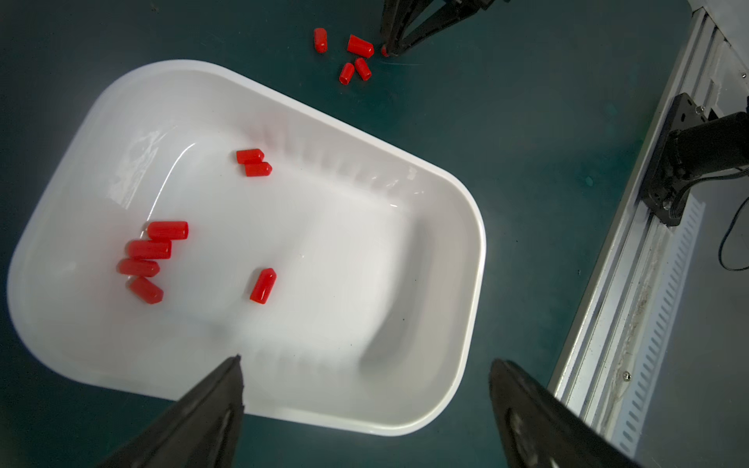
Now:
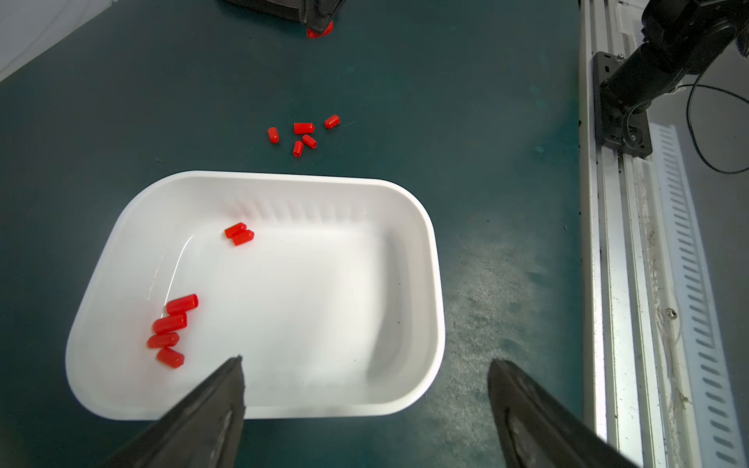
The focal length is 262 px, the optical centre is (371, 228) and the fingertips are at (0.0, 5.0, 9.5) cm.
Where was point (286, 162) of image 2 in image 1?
[329, 86]
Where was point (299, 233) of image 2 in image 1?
[324, 187]
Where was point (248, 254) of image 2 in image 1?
[258, 190]
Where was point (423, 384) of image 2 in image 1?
[431, 414]
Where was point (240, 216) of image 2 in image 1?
[259, 141]
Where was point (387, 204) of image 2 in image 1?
[438, 196]
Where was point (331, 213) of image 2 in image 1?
[369, 179]
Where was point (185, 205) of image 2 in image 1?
[194, 104]
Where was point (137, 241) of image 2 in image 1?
[123, 129]
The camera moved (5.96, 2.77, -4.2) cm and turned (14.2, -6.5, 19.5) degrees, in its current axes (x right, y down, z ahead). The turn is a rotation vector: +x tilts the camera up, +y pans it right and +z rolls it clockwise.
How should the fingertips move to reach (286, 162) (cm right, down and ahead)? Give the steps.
In image 1: (329, 86)
Lens distortion: small
With the camera's turn undone = (329, 86) rotated by (-14.2, 6.5, -19.5) degrees = (331, 177)
Shift in x = 331 - 286 = 45 px
Pixels from centre = 331 - 371 = -40 px
Depth = (focal length * move right - pixels from centre * move ahead) / shift = (262 * 5.96 - (-40) * (-4.2)) / 45 = (1561.52 - 168) / 45 = 1393.52 / 45 = 31.0 cm
Right of the camera ~ -10.0 cm
Down from the camera ~ -7.3 cm
Offset = (right, down, depth) - fingertips = (-10.0, -7.3, 31.0) - (0.0, 5.0, 9.5) = (-10.0, -12.3, 21.5) cm
Between the fingers? no
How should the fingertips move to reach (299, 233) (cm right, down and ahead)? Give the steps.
In image 1: (324, 187)
Lens distortion: small
With the camera's turn undone = (324, 187) rotated by (-14.2, 6.5, -19.5) degrees = (354, 264)
Shift in x = 354 - 299 = 55 px
Pixels from centre = 354 - 371 = -17 px
Depth = (focal length * move right - pixels from centre * move ahead) / shift = (262 * 5.96 - (-17) * (-4.2)) / 55 = (1561.52 - 71.4) / 55 = 1490.12 / 55 = 27.1 cm
Right of the camera = (x - centre x) * depth / focal length = (299 - 371) * 27.1 / 262 = -7.4 cm
Down from the camera = (y - centre y) * depth / focal length = (233 - 228) * 27.1 / 262 = 0.5 cm
Offset = (right, down, depth) - fingertips = (-7.4, 0.5, 27.1) - (0.0, 5.0, 9.5) = (-7.4, -4.5, 17.6) cm
Between the fingers? no
